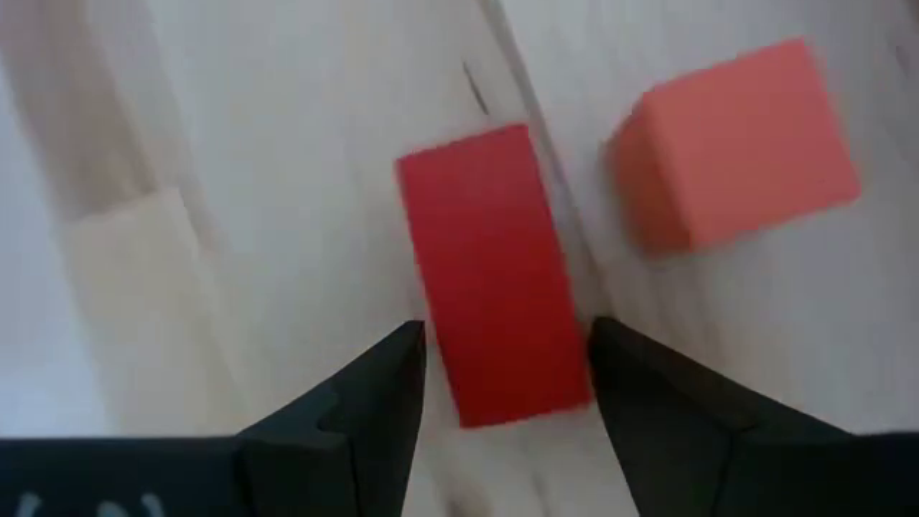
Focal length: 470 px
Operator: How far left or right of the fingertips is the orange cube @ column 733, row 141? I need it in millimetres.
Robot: right: 35 mm
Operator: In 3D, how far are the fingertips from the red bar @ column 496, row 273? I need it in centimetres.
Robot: 2.2 cm
